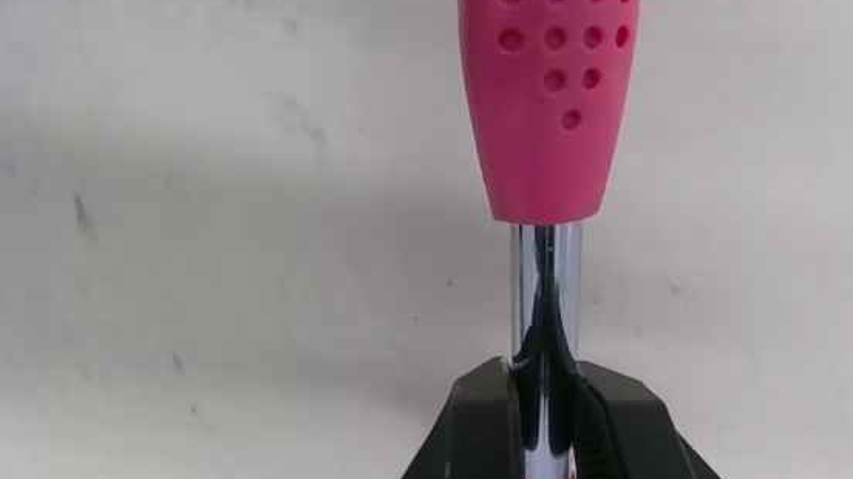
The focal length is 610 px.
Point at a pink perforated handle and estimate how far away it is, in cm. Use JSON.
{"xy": [547, 20], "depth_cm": 7.0}
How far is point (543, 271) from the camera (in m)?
0.091
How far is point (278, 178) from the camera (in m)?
0.127
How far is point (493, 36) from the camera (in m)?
0.072
